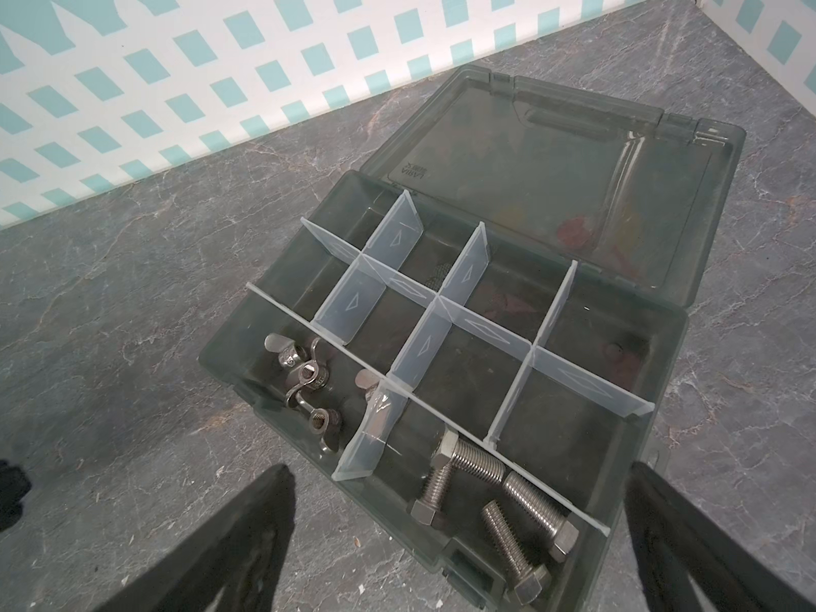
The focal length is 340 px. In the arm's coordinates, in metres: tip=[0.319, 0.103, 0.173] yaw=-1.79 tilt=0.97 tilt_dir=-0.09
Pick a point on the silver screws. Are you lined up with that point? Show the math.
Silver screws: at (534, 503)
Spot straight below the gripper: (500, 489)
Gap right in the image ≈ 0.021 m
Gap up in the image ≈ -0.008 m
Image right, in the arm's axes = (cos(yaw), sin(yaw)) = (cos(-1.79), sin(-1.79)) = (-0.217, -0.976)
Image up, in the arm's axes = (-sin(yaw), cos(yaw)) = (0.976, -0.217)
Move = gap right × image right + gap up × image up = 0.021 × (-0.217, -0.976) + (-0.008) × (0.976, -0.217) = (-0.012, -0.019) m
Goal = tip + move = (0.319, 0.103) + (-0.012, -0.019) = (0.307, 0.084) m
Distance to move = √((-0.012)² + (-0.019)²) = 0.022 m
Lined up (within 0.02 m)? 0.022 ≥ 0.02, so no
